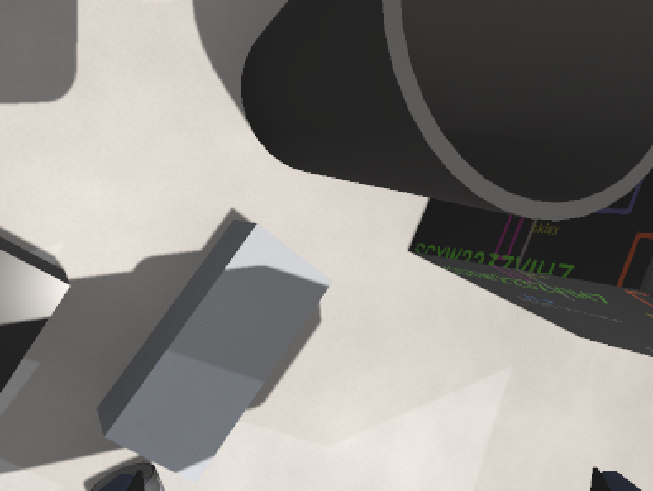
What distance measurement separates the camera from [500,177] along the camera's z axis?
0.441 feet

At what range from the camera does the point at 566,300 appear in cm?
17.8

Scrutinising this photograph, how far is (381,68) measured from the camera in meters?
0.095

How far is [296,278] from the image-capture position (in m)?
0.175

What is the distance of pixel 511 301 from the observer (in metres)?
0.231

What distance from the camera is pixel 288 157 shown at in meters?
0.179

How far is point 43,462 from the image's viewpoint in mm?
175
